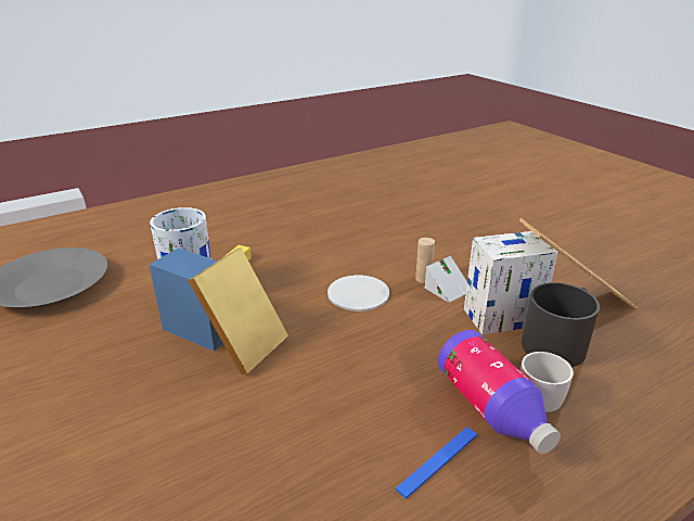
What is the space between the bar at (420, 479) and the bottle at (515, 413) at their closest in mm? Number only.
17

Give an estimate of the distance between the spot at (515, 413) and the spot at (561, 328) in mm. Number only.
161

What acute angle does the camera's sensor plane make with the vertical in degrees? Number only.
30

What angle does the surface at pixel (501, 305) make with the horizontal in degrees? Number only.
90

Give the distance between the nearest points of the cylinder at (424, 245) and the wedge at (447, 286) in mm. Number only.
7

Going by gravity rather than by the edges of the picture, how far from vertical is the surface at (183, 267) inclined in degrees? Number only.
90

